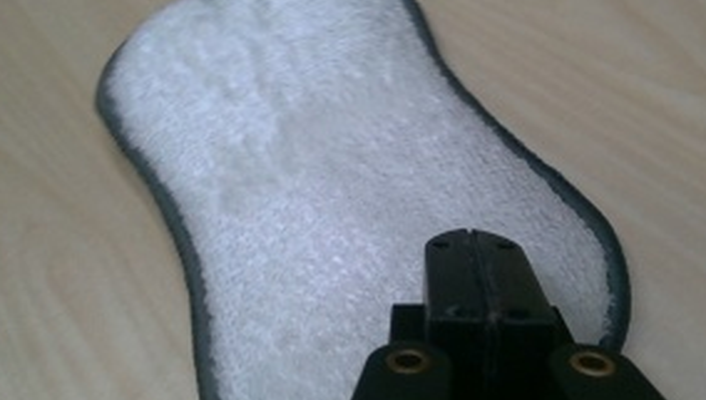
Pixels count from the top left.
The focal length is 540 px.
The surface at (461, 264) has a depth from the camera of 90 millimetres.
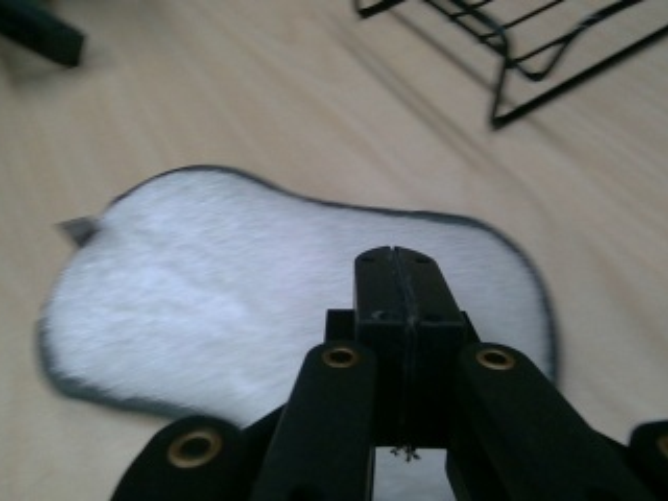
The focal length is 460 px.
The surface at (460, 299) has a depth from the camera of 154 millimetres.
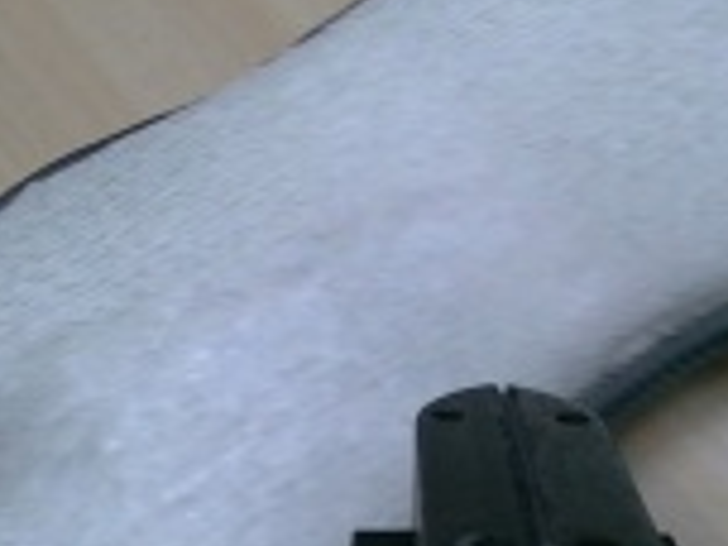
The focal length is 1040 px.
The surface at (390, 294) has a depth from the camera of 144 millimetres.
